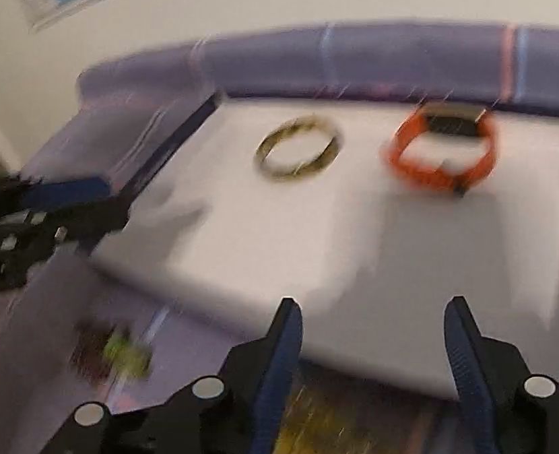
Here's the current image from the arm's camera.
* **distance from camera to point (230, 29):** 42.8 centimeters.
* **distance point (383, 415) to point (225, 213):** 17.4 centimeters.
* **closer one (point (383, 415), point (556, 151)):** Point (383, 415).
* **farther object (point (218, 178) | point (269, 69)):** Point (269, 69).
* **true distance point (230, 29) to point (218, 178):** 21.3 centimeters.
